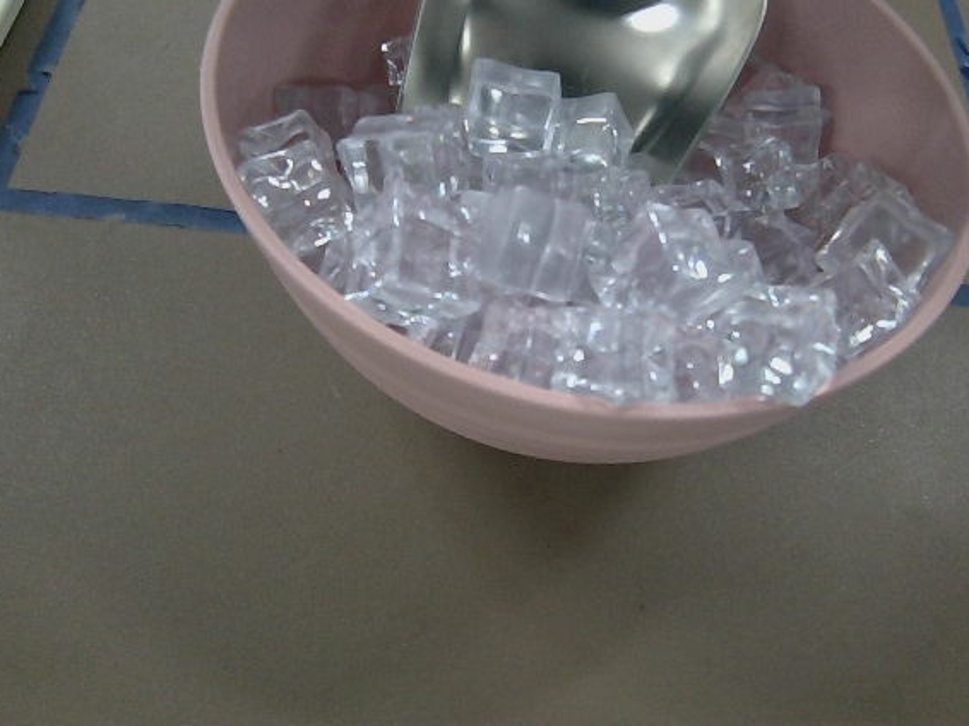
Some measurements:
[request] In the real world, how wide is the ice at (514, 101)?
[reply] 2.7 centimeters
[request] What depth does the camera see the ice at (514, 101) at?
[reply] 23.9 centimeters
